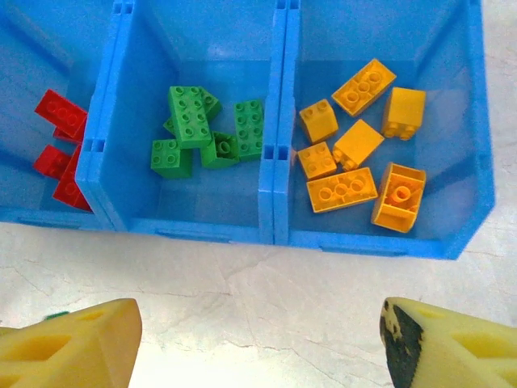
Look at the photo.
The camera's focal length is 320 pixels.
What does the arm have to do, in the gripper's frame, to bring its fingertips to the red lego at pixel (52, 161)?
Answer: left: 231 millimetres, down: 50 millimetres and forward: 267 millimetres
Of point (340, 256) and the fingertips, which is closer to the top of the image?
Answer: point (340, 256)
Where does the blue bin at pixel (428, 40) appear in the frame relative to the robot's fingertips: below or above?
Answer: above
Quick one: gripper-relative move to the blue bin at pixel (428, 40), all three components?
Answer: right: 173 millimetres, up: 72 millimetres and forward: 287 millimetres
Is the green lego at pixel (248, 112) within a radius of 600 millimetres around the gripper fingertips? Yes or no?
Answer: yes
